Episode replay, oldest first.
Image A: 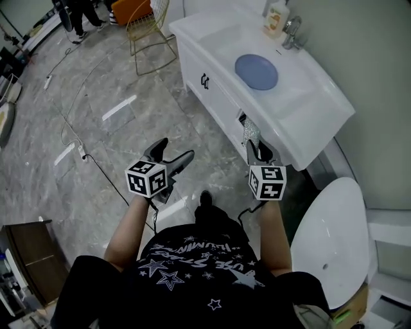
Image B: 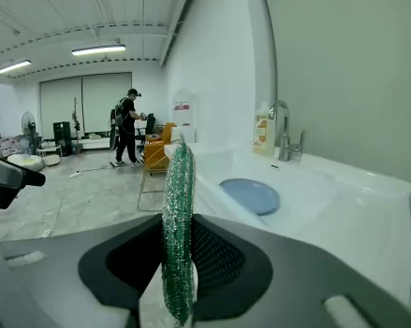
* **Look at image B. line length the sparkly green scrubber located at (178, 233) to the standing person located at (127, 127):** 267.1 centimeters
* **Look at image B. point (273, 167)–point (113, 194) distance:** 177.8 centimeters
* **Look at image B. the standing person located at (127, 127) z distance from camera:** 227.1 centimeters
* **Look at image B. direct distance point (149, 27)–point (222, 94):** 238.2 centimeters
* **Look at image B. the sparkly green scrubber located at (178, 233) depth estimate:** 9.5 centimeters
